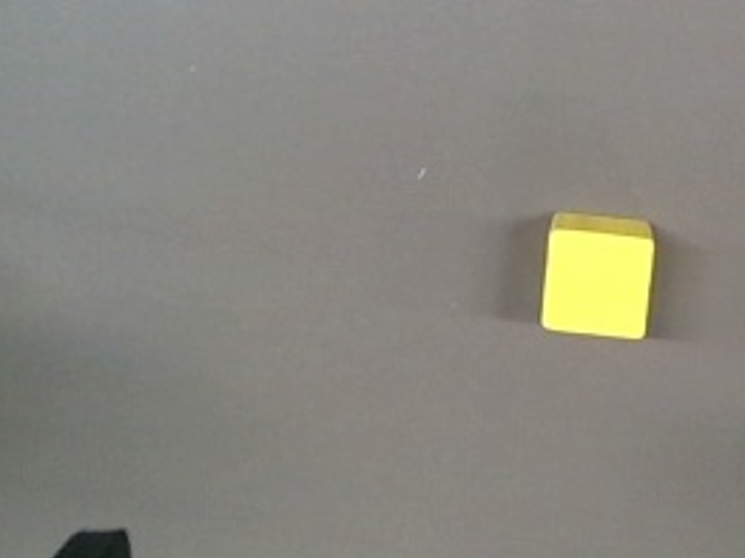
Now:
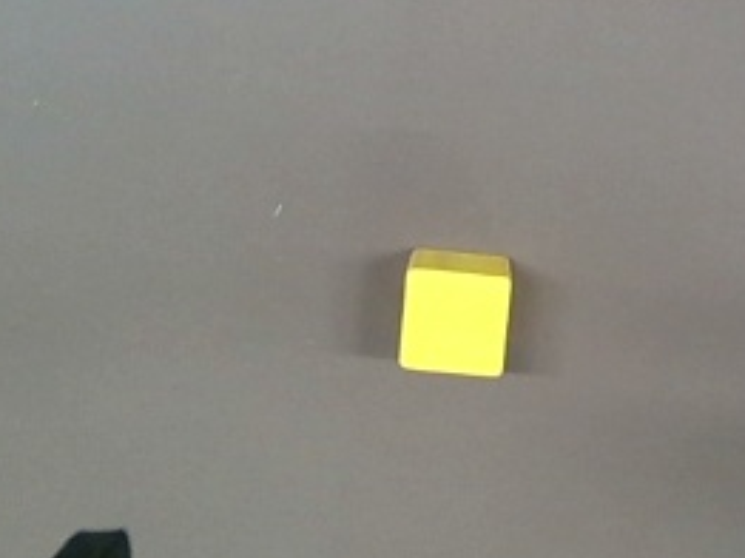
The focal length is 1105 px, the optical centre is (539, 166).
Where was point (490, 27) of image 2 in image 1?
out of view
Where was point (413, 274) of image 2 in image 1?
[555, 236]
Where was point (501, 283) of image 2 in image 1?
[644, 244]
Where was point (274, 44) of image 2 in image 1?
[420, 9]
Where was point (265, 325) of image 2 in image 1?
[410, 287]
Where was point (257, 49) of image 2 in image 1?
[403, 15]
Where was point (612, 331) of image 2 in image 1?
out of view
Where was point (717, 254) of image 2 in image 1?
out of view
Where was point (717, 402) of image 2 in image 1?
out of view
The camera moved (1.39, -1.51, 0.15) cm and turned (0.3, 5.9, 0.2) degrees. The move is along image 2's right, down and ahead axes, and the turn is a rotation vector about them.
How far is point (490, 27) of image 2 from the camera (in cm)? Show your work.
Match in image 1: out of view, so can't triangulate
Estimated depth ≈ 55.1 cm
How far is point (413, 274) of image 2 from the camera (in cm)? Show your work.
Match in image 1: (555, 236)
Lens distortion: small
Corrected for the turn = (555, 236) rotated by (-0.3, -5.9, -0.2) degrees = (441, 242)
Shift in y = 242 − 274 = -32 px
Pixels from centre = 242 − 166 = 76 px
Depth = (focal length × move down − pixels from centre × move ahead) ÷ shift = (1105 × (-1.51) − 76 × 0.15) ÷ (-32) = (-1668.55 − 11.4) ÷ (-32) = -1679.95 ÷ (-32) = 52.5 cm
